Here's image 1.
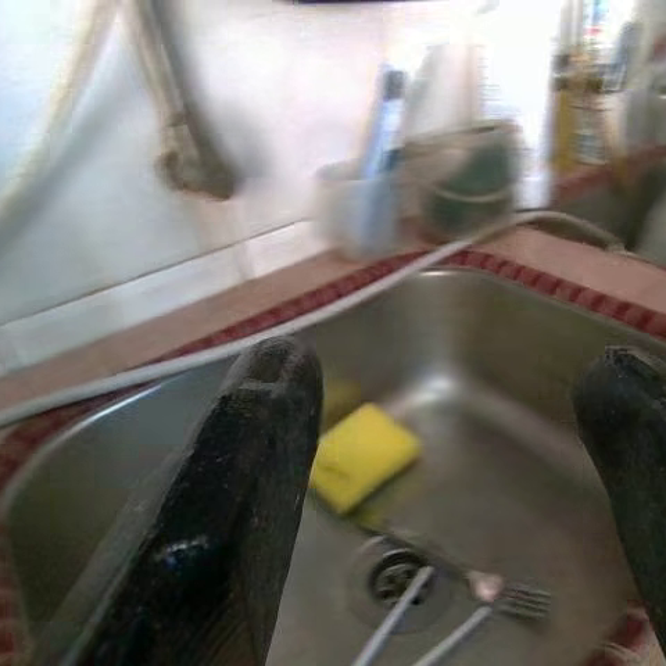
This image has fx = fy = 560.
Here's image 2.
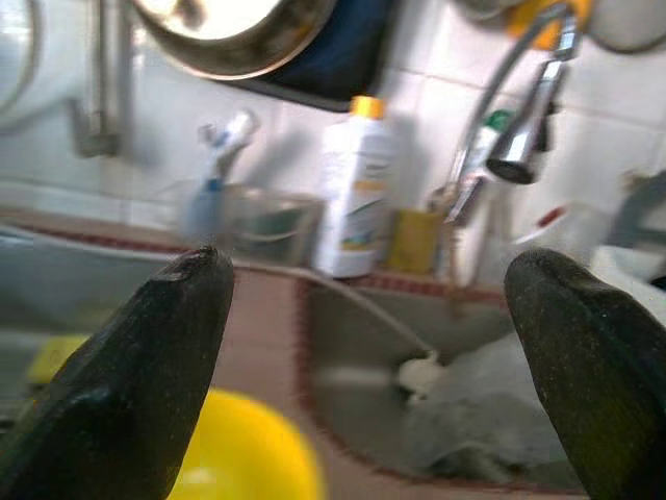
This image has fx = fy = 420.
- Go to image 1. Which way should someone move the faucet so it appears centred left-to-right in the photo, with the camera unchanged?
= right
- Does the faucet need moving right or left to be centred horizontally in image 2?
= left
